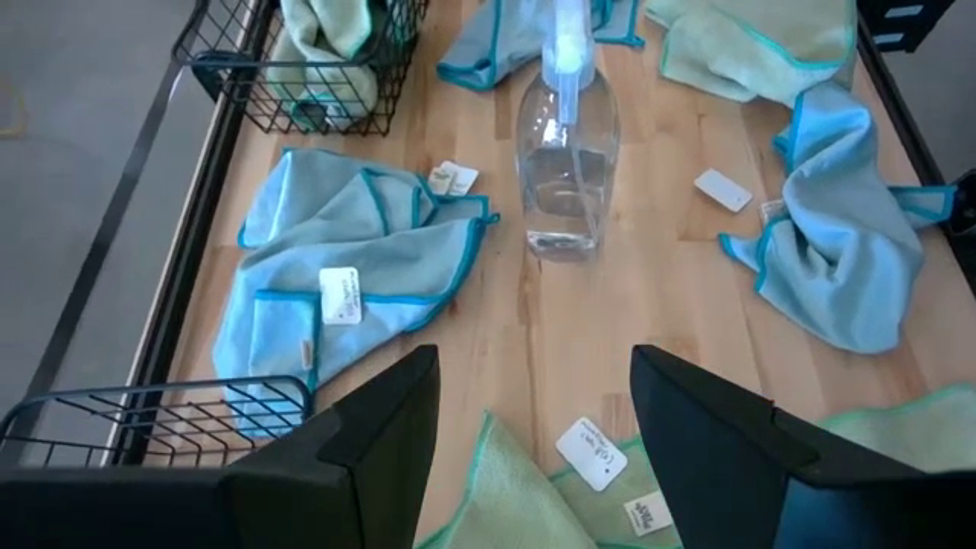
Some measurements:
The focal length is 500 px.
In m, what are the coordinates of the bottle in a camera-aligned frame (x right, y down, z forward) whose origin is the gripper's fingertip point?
(0.039, -0.119, 0.174)
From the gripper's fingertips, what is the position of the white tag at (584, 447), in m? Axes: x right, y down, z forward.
(0.064, 0.116, 0.286)
